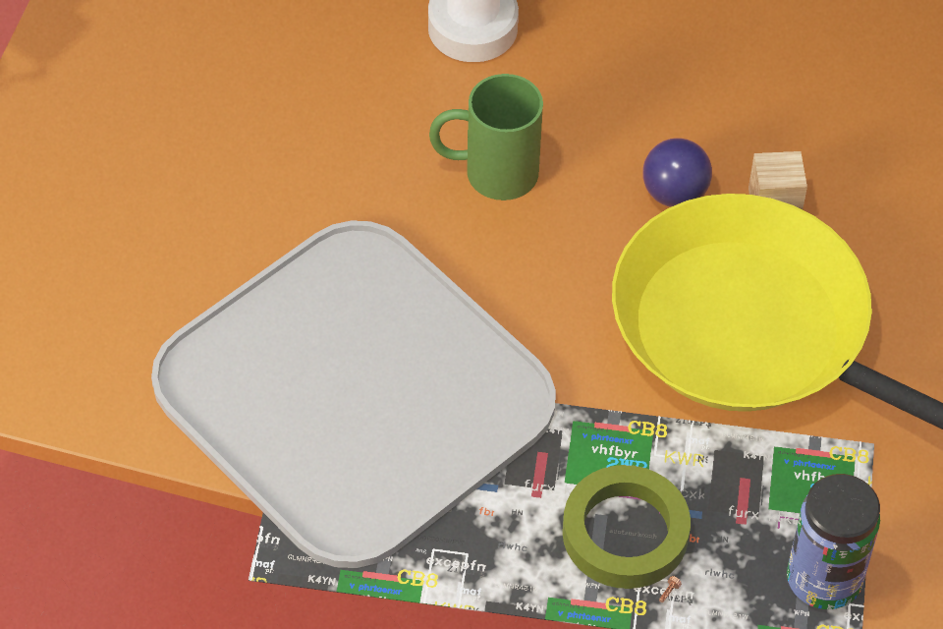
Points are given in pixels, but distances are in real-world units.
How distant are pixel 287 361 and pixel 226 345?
5.9 cm

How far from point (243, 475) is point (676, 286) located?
0.451m

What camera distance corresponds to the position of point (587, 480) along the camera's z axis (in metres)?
2.358

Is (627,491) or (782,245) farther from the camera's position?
(782,245)

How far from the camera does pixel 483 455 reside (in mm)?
2396

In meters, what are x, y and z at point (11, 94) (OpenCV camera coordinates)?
(-0.456, -0.218, 2.629)

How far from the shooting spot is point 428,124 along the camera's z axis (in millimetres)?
2616

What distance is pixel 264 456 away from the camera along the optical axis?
7.846 ft

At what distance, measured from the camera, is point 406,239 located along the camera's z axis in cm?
252.0

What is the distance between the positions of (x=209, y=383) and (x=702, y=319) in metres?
0.463

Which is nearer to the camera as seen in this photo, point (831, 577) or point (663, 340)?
point (831, 577)

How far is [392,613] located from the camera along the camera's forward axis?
3.075m

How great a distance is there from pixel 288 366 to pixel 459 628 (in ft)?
2.333

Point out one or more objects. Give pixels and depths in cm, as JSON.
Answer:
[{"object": "tray", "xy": [353, 392], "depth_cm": 243.2}, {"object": "block", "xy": [779, 177], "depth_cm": 251.6}]

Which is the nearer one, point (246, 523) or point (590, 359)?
point (590, 359)

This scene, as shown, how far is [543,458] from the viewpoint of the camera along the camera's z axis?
94.42 inches

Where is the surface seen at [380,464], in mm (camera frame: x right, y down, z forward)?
(-82, 135, 2389)

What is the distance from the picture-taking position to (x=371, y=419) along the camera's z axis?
7.925 feet
